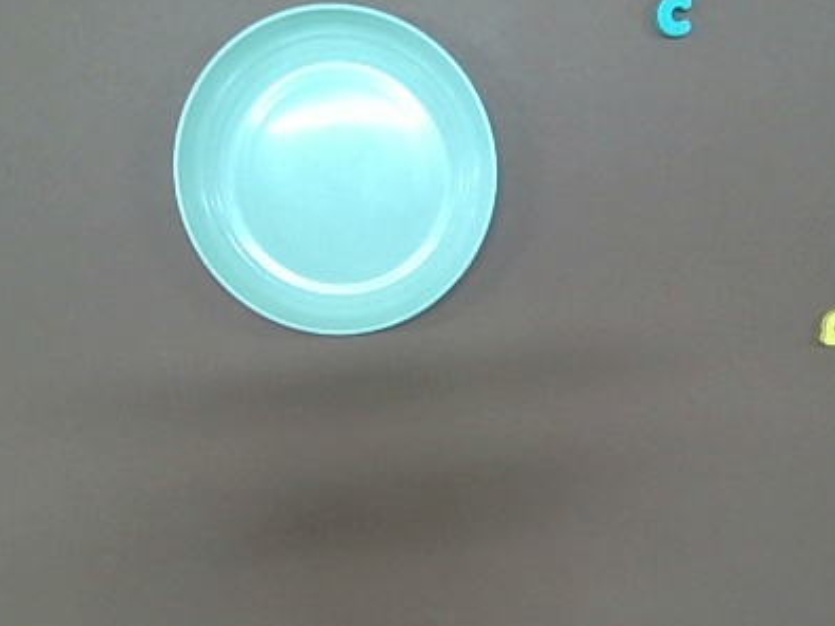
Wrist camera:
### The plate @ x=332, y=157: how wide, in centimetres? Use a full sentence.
The real width of the plate @ x=332, y=157 is roughly 19.6 centimetres.

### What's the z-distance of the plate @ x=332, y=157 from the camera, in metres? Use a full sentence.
The z-distance from the camera to the plate @ x=332, y=157 is 0.515 metres.

